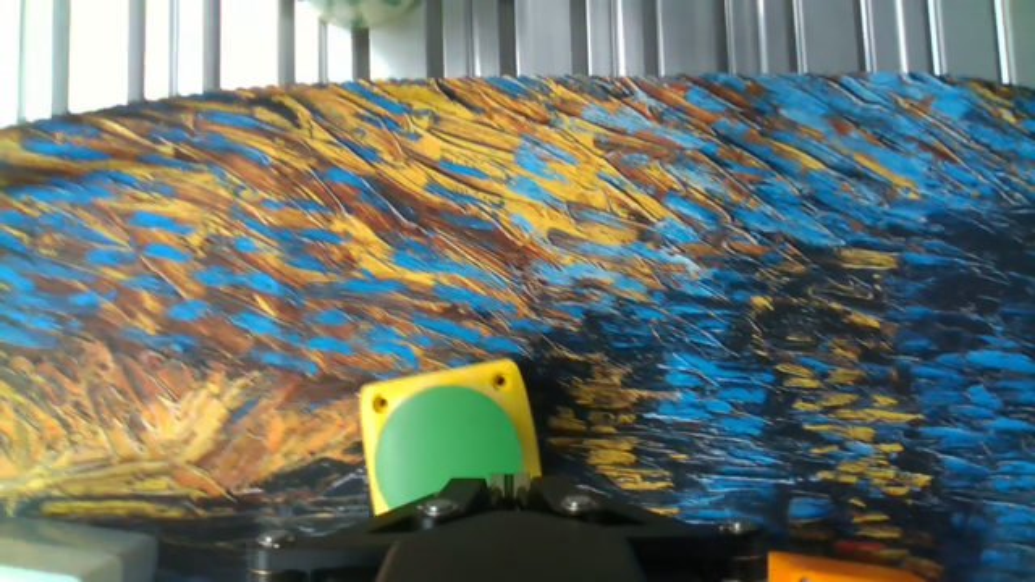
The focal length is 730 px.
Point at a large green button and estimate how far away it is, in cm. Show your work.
Pixel: (447, 437)
Opposite edges: (375, 458), (509, 420)
Size in the image = √((509 - 375)² + (458 - 420)²) = 139 px
Real size ≈ 5.6 cm
Depth = focal length · real size / size in the image = 730 · 5.6 / 139 = 29.4 cm
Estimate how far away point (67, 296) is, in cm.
38.0
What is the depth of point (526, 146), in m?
0.397
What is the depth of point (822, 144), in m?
0.403
